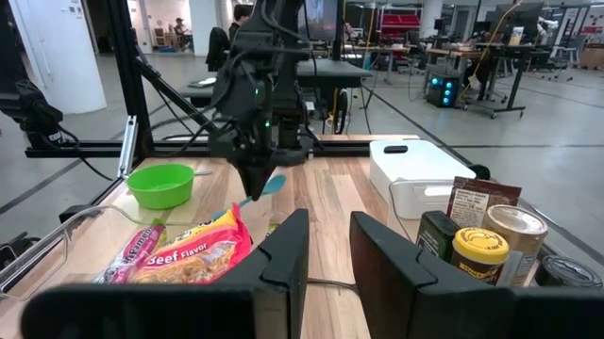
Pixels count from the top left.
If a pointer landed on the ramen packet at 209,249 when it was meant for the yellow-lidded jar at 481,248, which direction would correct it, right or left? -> right
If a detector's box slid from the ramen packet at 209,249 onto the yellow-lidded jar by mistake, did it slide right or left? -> right
